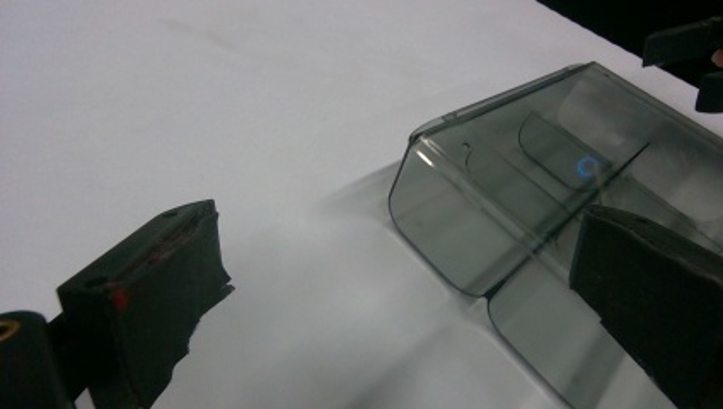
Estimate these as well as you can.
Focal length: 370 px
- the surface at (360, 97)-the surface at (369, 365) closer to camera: the surface at (369, 365)
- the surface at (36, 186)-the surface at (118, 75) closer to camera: the surface at (36, 186)
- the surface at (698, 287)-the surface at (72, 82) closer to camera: the surface at (698, 287)
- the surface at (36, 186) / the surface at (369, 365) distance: 15.0 centimetres
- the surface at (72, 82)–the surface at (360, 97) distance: 15.9 centimetres
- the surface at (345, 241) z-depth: 16.6 centimetres
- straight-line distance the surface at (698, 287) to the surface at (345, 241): 12.2 centimetres
